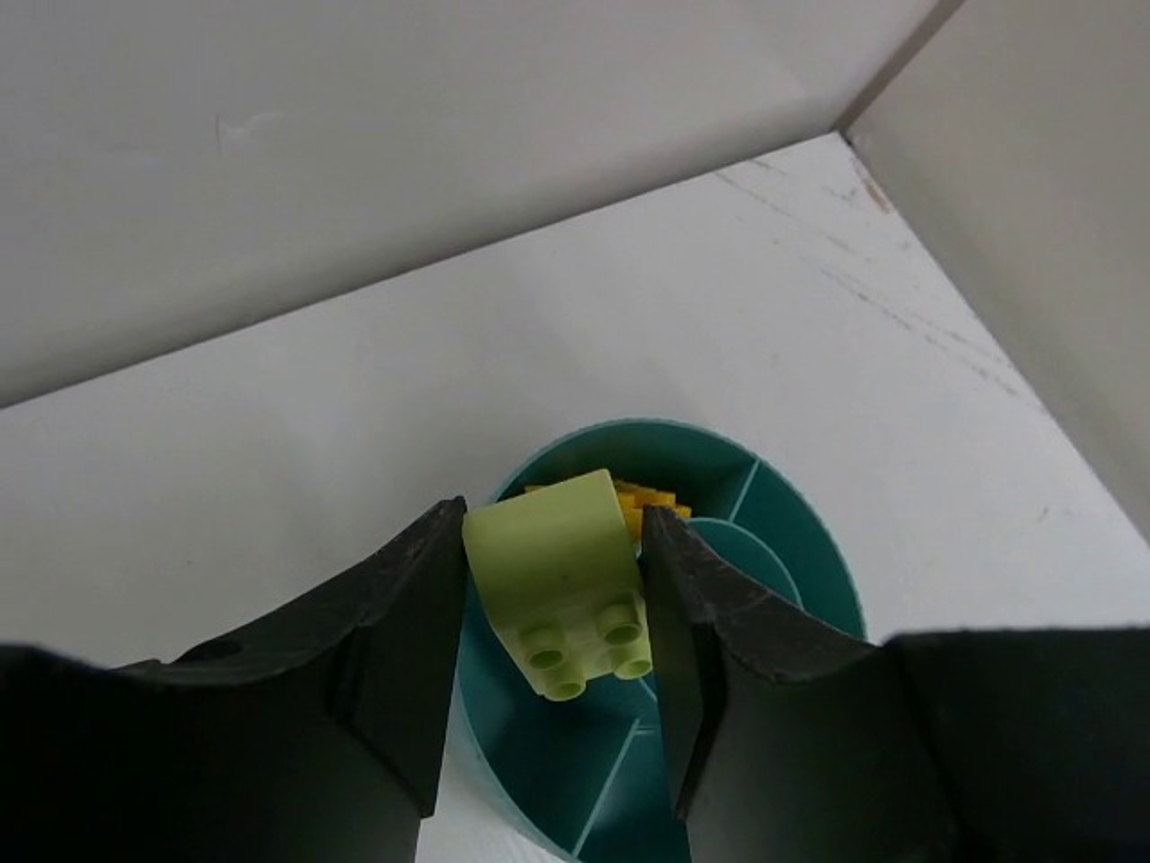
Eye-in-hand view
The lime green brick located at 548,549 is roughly 32 mm across.
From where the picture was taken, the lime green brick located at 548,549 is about 142 mm away.
